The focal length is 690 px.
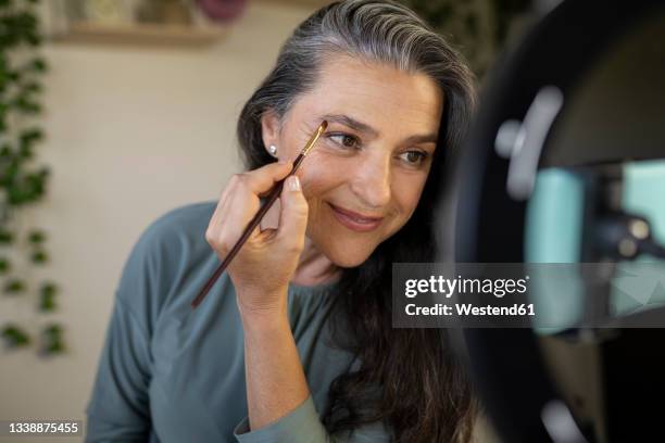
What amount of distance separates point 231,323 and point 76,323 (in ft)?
4.42

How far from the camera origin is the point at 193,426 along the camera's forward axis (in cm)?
80

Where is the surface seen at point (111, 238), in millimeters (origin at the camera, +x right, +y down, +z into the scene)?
(-663, 51, 2074)

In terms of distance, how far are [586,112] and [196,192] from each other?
204cm

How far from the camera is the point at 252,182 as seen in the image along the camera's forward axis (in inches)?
20.2

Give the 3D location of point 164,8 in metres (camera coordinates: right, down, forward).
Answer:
(-0.48, -0.62, 1.99)

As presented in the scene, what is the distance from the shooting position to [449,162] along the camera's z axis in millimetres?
760

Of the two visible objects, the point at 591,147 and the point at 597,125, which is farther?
the point at 597,125

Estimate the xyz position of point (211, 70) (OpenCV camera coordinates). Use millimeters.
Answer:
(-386, -482, 2201)

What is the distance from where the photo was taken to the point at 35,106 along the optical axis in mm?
1871

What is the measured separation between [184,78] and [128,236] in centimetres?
52

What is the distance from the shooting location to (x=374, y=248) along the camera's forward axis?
0.79m

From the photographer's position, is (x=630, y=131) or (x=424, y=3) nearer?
(x=630, y=131)

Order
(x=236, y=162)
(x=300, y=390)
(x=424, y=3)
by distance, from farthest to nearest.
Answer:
(x=424, y=3), (x=236, y=162), (x=300, y=390)

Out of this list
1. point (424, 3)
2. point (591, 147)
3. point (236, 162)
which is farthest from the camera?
point (424, 3)

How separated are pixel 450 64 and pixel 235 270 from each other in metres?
0.38

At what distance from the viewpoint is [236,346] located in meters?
0.85

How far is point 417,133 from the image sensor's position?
69 cm

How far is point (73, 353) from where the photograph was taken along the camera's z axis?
6.68 ft

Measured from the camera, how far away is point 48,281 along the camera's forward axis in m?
1.98

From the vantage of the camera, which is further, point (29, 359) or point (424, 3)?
point (424, 3)

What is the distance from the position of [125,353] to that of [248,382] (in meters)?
0.36

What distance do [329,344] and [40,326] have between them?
55.8 inches
